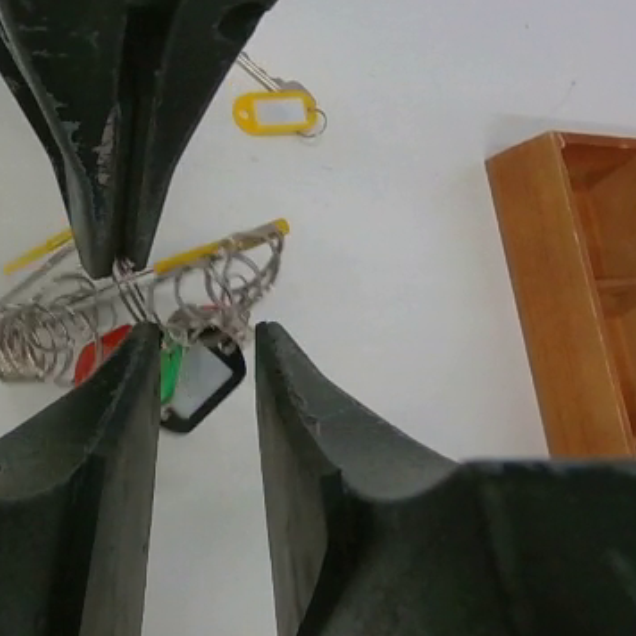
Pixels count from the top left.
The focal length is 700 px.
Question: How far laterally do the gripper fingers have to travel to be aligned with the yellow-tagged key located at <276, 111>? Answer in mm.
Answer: Taken left-right from the claw, the yellow-tagged key located at <276, 111> is located 33 millimeters right.

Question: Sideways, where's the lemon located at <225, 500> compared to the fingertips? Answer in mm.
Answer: I can't answer that: there isn't a lemon in the photo.

